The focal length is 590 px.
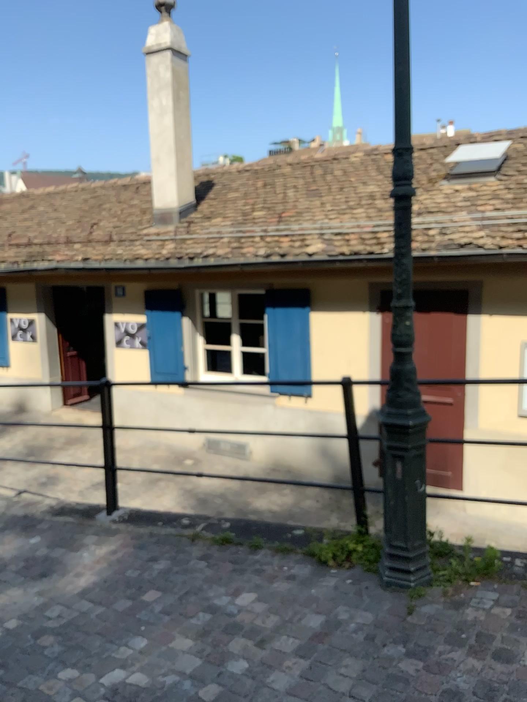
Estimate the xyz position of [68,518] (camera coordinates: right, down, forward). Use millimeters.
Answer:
(-1477, 1277, 4473)

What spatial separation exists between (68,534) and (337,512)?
189 centimetres

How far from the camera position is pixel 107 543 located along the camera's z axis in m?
3.90

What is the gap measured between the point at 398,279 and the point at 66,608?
93.0 inches

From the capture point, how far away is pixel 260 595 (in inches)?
117

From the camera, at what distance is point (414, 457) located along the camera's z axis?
9.17 ft

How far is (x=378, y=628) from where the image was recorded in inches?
102

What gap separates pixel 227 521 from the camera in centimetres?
395

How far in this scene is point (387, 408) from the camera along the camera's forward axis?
110 inches

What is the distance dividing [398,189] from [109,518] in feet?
10.2

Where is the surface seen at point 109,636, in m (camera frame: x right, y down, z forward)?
(-0.72, 1.34, 2.76)

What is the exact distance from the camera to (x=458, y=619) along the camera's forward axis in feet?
8.45

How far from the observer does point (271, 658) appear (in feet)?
8.13

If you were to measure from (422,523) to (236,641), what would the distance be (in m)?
1.05

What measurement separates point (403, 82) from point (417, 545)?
216 centimetres

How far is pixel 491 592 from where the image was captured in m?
2.78

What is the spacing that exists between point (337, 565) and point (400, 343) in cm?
127

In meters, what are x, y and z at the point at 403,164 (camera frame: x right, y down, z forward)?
(0.64, -0.84, 2.72)
